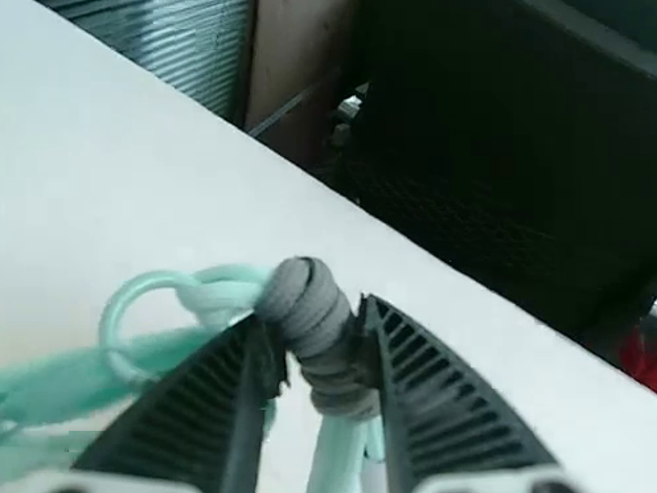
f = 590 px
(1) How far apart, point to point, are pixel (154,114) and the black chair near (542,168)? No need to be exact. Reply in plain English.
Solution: The straight-line distance between pixel (154,114) and the black chair near (542,168) is 17 inches.
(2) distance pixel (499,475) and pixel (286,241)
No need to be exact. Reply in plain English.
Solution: Taking depth into account, pixel (499,475) and pixel (286,241) are 16 inches apart.
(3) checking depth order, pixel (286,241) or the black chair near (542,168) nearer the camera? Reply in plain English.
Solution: Of pixel (286,241) and the black chair near (542,168), the camera is closer to pixel (286,241).
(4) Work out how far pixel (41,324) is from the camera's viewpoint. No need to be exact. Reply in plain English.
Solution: The image puts pixel (41,324) at a depth of 15 inches.
